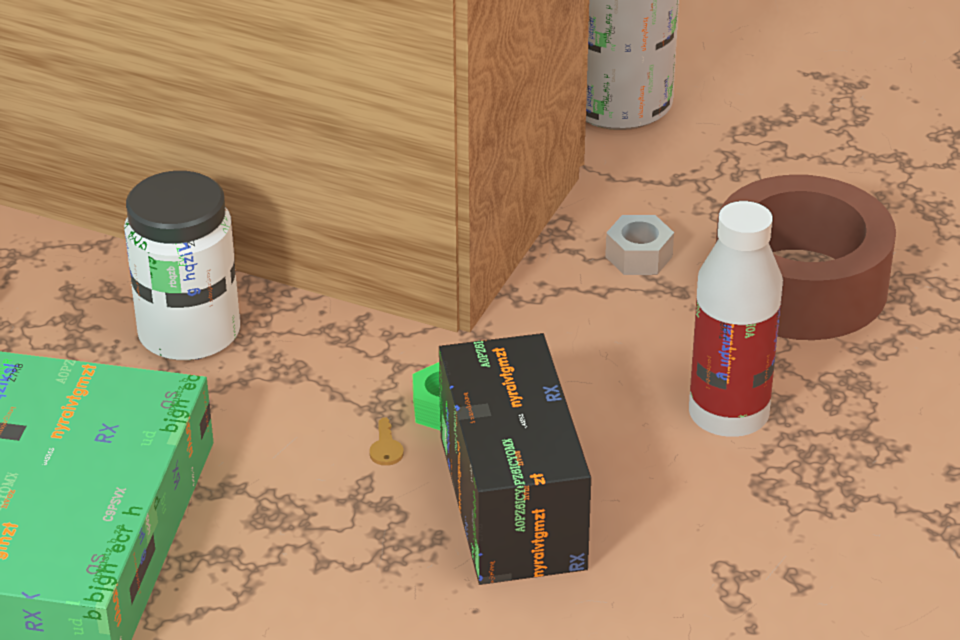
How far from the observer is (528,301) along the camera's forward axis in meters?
1.48

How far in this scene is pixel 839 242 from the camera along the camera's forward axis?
4.928 ft

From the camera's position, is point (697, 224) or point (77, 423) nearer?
point (77, 423)

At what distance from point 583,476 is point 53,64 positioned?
1.532 ft

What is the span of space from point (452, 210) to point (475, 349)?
0.356ft

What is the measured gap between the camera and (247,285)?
1493mm

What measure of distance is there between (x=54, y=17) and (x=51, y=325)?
0.20 meters

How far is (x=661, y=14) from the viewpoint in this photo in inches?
61.98

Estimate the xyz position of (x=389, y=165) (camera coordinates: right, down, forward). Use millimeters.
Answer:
(-55, -94, 1395)

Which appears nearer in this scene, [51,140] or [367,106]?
[367,106]

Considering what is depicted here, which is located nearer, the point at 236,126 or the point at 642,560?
the point at 642,560

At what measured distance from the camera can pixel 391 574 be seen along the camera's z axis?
1288 mm

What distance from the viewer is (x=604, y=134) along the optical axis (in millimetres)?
1627

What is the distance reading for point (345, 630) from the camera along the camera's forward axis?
1.25 metres

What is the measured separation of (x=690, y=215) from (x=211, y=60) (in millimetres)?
352

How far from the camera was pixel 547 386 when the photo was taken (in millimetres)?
1302

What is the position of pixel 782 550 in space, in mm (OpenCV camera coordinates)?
(172, 131, 1301)
